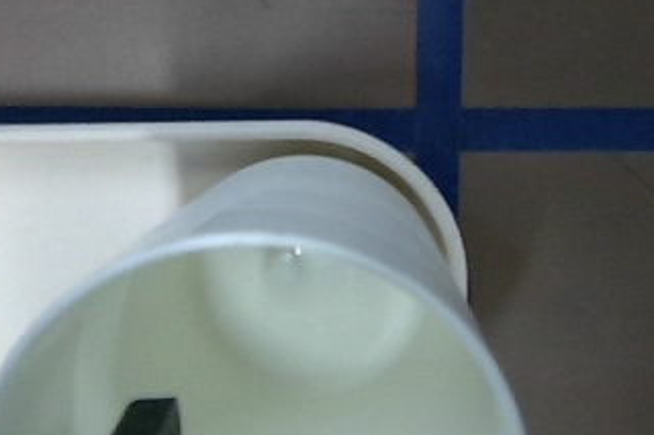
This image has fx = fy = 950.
Based on this wrist cam shot, is the pale green cup at (260, 382) left of where the TCP is now?
yes
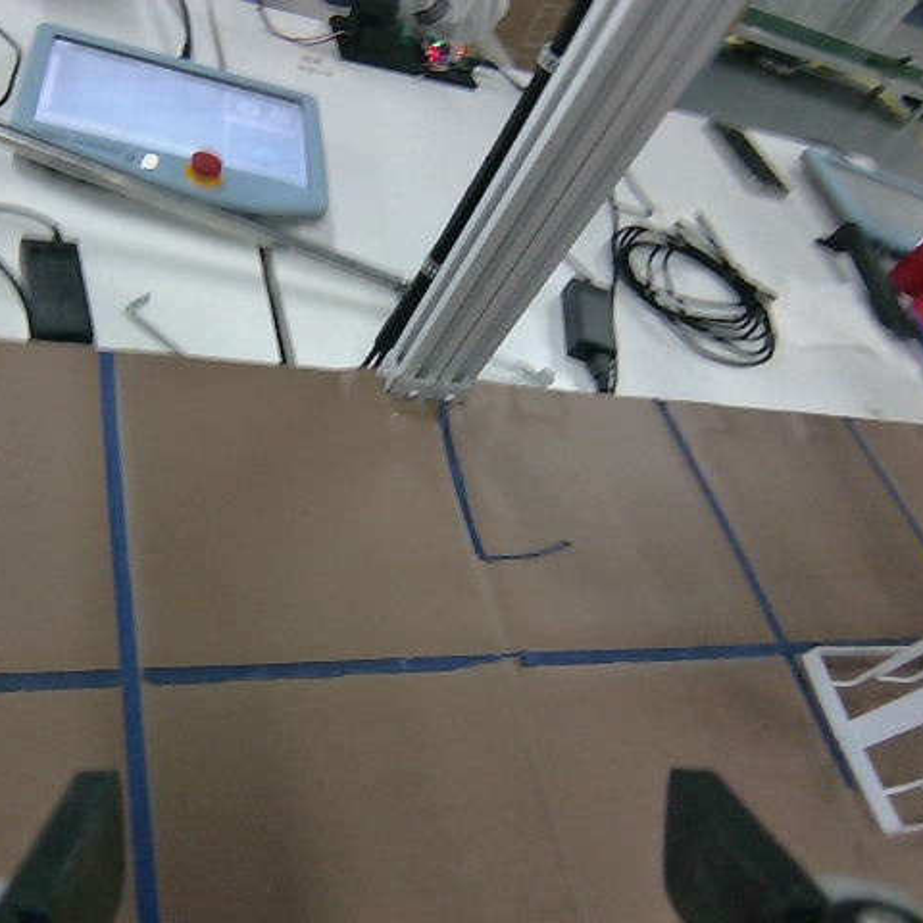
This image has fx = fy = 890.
Based on this wrist cam shot, is the aluminium post at (539, 191) left of where the TCP is now?
no
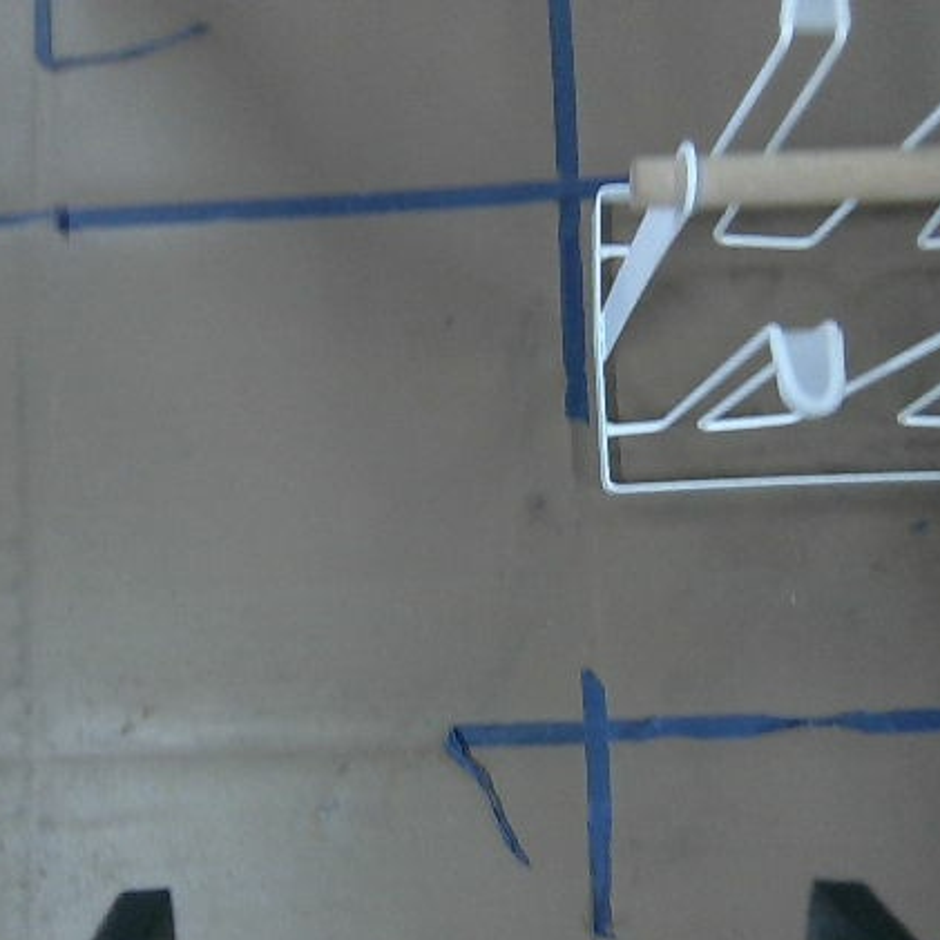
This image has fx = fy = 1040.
Based on this wrist cam shot, is the wooden dowel at (896, 170) left of where the TCP is now?
no
